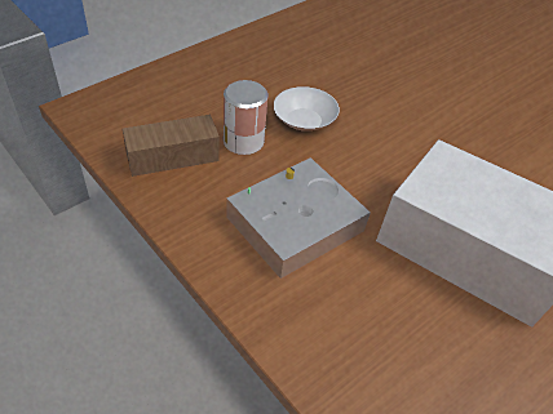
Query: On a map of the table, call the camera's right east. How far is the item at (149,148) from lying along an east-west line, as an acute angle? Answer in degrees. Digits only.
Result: 18
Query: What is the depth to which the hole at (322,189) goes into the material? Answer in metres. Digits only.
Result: 0.006
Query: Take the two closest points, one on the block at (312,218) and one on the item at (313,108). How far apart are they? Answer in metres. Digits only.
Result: 0.088
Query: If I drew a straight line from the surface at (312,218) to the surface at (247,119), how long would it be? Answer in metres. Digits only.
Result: 0.210
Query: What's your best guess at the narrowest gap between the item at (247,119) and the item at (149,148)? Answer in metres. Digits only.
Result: 0.018
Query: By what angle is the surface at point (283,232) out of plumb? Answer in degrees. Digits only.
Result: 90
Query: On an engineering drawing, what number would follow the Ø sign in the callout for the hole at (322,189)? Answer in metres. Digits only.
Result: 0.049
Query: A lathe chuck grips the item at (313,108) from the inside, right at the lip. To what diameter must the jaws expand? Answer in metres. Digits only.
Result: 0.118
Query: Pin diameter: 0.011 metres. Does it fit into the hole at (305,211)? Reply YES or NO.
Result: YES
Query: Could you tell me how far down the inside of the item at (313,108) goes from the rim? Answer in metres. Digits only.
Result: 0.029
